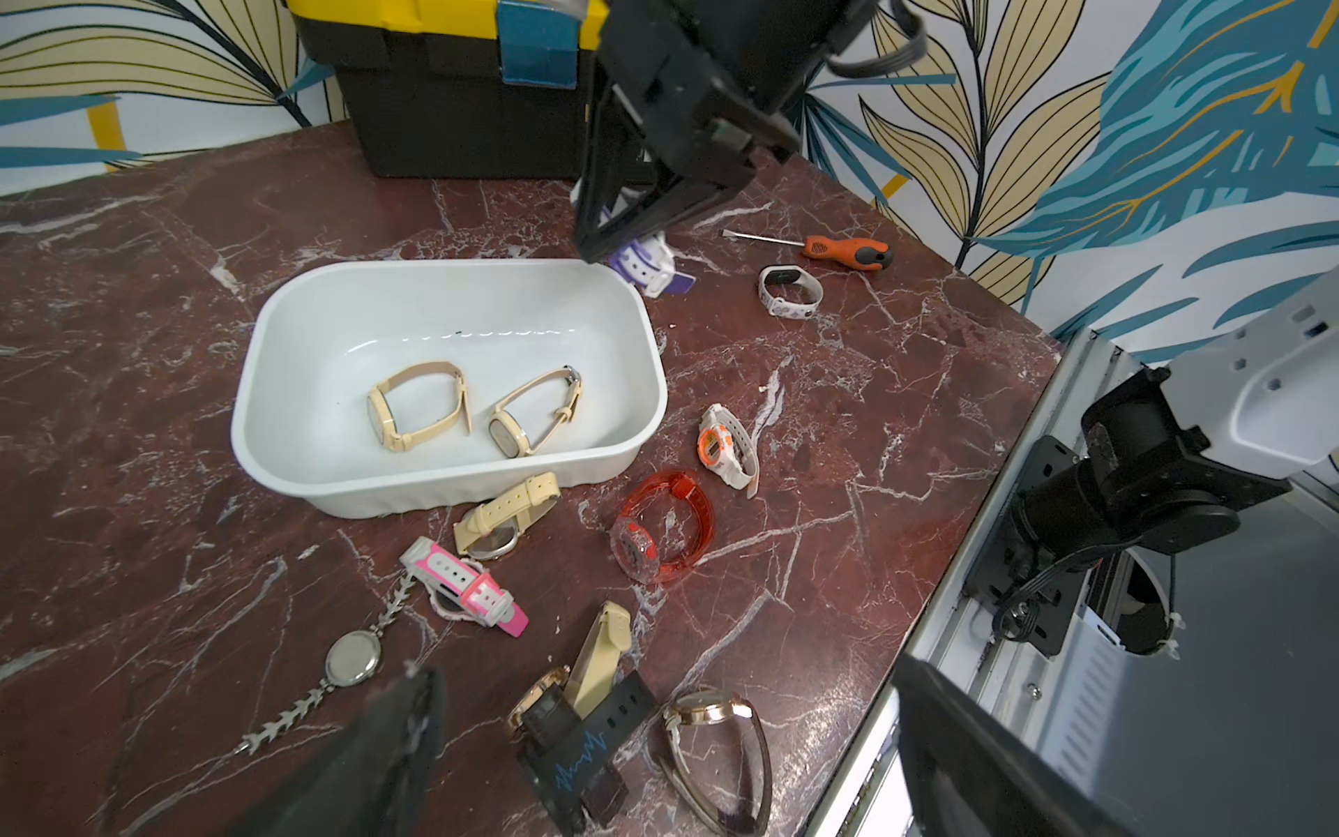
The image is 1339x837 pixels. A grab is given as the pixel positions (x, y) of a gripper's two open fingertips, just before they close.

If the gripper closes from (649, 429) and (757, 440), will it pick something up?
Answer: No

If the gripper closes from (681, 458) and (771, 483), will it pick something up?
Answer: Yes

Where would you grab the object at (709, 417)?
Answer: [[684, 448], [766, 458]]

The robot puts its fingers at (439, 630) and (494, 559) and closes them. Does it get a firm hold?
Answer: Yes

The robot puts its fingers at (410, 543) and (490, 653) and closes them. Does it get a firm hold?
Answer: No

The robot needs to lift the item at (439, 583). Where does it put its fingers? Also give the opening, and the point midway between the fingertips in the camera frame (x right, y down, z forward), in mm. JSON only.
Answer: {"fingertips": [[443, 626], [489, 561]], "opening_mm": 40, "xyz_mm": [-122, 100, 284]}

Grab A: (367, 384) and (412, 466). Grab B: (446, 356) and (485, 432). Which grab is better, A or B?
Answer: A

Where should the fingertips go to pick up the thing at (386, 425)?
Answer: [[392, 370], [450, 441]]

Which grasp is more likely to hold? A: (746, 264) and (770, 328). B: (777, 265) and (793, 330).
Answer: B

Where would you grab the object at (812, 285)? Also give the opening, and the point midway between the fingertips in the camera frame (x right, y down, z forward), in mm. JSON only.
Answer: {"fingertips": [[748, 276], [823, 316]], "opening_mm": 87, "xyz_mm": [123, -118, 490]}

